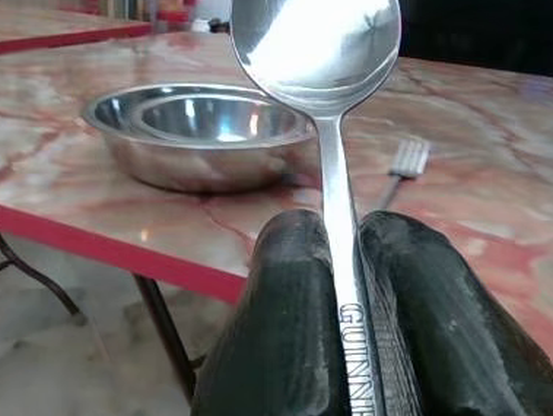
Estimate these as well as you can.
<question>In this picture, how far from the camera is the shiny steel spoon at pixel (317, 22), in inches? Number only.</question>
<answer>5.1</answer>
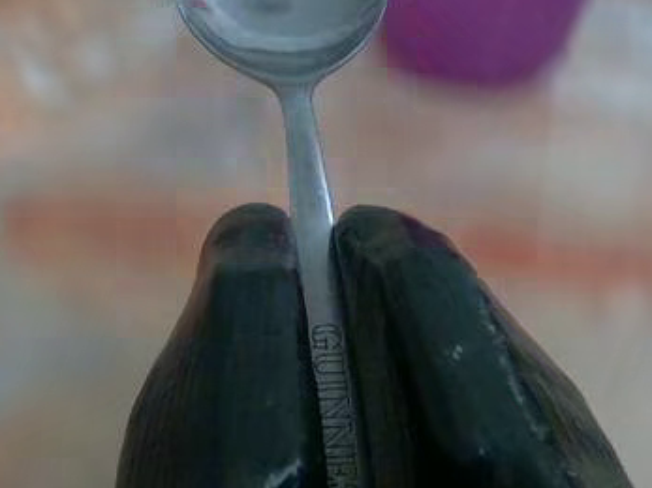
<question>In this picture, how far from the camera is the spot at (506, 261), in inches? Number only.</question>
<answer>6.1</answer>
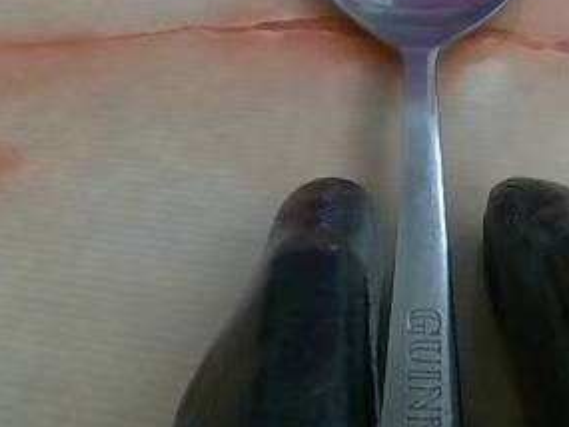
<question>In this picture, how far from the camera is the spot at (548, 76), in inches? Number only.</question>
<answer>4.7</answer>
